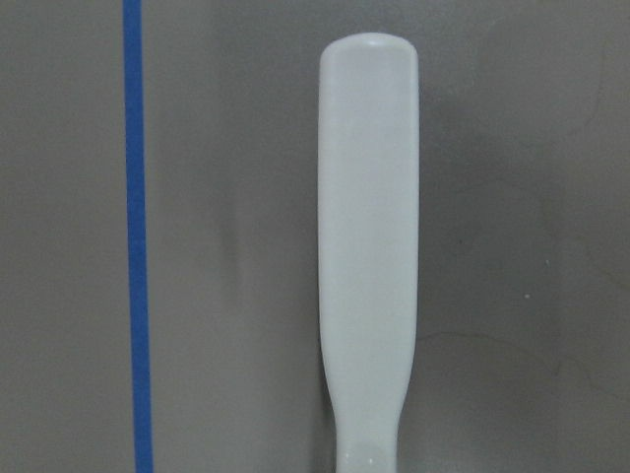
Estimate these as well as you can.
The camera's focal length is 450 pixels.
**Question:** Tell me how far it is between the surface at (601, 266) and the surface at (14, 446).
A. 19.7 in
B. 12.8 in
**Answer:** B.

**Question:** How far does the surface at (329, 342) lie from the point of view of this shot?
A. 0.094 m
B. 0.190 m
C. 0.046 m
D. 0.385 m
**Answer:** B.

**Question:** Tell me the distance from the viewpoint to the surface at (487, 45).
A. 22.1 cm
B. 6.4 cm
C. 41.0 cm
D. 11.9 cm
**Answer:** A.

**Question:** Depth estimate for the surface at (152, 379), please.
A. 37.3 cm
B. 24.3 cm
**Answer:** B.

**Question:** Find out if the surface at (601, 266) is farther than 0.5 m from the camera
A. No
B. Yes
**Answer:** A.

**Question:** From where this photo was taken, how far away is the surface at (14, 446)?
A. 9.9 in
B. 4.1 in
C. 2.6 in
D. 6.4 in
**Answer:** A.

